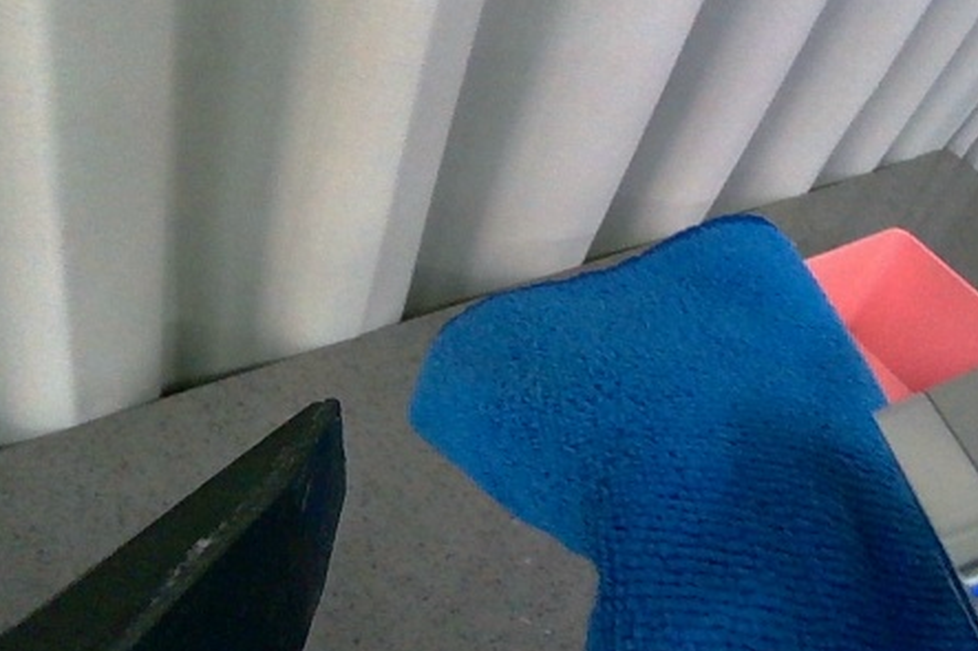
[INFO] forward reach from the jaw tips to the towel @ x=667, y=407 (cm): 4.3
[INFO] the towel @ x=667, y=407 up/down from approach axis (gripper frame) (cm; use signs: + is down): 3.1
